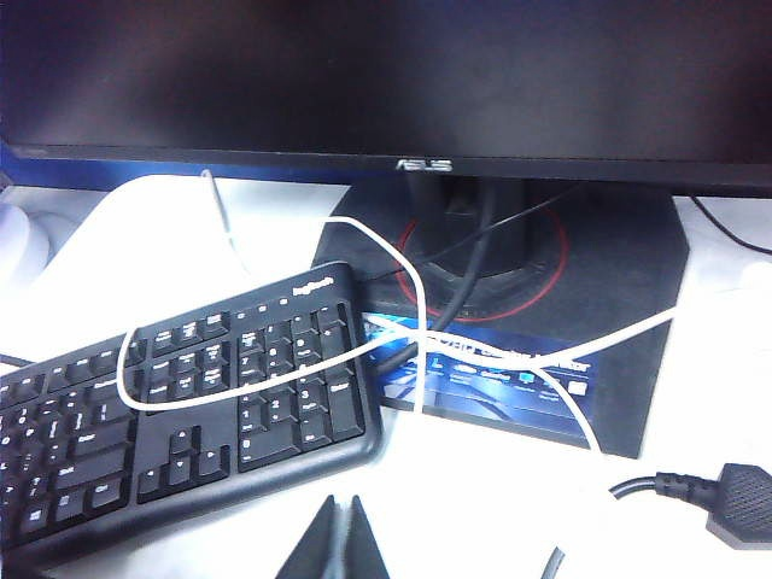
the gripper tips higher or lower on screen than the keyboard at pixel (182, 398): Lower.
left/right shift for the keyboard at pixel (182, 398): Left 12.7 cm.
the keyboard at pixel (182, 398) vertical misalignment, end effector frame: Down 15.8 cm.
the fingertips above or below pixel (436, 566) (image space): Above.
